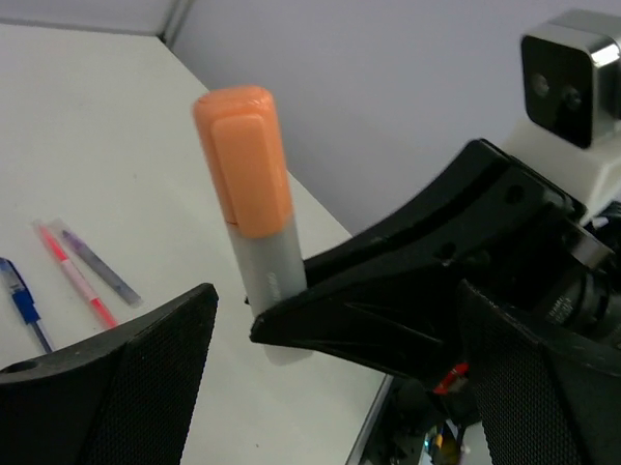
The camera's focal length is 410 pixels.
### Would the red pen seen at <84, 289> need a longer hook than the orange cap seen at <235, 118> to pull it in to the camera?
yes

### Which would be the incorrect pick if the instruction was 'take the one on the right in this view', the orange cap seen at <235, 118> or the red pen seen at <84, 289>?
the red pen

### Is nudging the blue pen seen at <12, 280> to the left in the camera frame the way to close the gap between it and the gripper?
no

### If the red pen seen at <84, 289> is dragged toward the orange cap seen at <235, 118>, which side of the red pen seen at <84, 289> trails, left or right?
left

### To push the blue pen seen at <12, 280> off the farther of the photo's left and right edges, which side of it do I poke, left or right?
left

